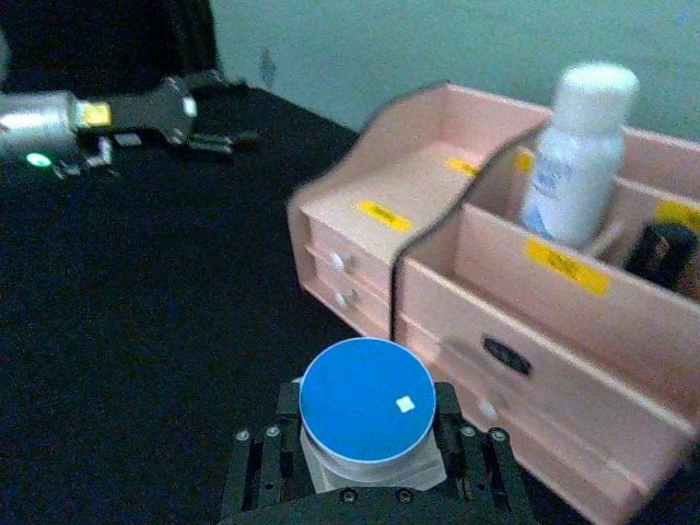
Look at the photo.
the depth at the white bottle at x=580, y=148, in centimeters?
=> 22 cm
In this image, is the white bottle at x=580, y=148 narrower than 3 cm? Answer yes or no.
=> No
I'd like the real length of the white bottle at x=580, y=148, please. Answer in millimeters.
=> 96 mm
